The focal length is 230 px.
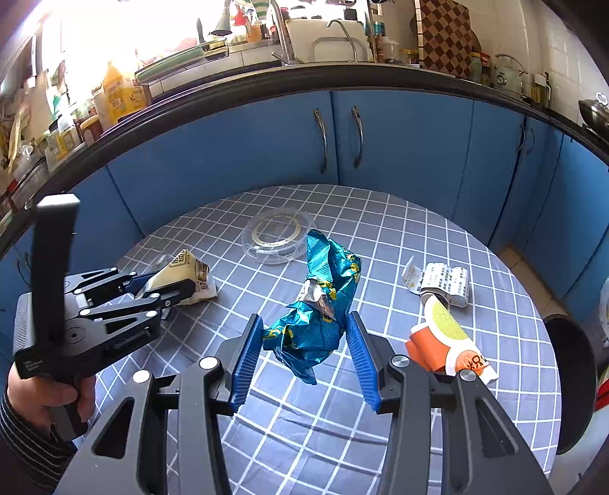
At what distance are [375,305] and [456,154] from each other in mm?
494

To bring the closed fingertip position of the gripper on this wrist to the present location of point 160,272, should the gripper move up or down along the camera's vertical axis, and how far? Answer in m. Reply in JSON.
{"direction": "up", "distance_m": 0.024}

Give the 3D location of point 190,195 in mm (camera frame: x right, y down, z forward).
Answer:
(-186, -102, 340)

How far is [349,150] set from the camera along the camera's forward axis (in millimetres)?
374

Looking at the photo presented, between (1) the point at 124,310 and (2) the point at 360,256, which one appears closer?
(1) the point at 124,310

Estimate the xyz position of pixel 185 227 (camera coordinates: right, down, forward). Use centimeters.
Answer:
(-17.9, -4.7, 31.9)

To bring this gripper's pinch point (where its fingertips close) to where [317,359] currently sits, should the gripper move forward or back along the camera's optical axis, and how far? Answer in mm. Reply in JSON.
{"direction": "back", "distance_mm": 21}

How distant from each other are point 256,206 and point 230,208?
1.71 inches

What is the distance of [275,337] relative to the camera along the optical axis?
111 mm

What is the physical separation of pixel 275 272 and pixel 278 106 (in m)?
0.245

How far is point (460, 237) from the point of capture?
0.233 metres

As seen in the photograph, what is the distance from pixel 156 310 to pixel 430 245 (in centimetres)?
26.8

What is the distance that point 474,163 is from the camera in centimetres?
47.6

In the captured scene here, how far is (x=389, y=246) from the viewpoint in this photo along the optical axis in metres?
0.238

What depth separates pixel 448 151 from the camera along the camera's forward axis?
0.429m

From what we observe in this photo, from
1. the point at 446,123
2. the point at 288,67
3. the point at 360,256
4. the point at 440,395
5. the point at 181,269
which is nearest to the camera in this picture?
the point at 440,395

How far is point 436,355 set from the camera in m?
0.119

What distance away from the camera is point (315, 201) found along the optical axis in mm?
315

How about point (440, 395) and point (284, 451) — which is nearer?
point (440, 395)

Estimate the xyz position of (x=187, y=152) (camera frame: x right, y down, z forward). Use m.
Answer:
(-0.175, -0.158, 0.294)

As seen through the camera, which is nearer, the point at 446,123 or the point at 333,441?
the point at 333,441

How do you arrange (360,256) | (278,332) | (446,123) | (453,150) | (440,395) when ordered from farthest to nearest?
(453,150) > (446,123) > (360,256) > (278,332) > (440,395)

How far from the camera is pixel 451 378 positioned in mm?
67

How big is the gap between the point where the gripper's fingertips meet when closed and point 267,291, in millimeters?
96

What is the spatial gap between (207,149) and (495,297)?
41.0 cm

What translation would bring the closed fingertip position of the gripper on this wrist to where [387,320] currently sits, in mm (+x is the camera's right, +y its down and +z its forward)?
(67, 14, 51)

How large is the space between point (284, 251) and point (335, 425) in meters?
0.179
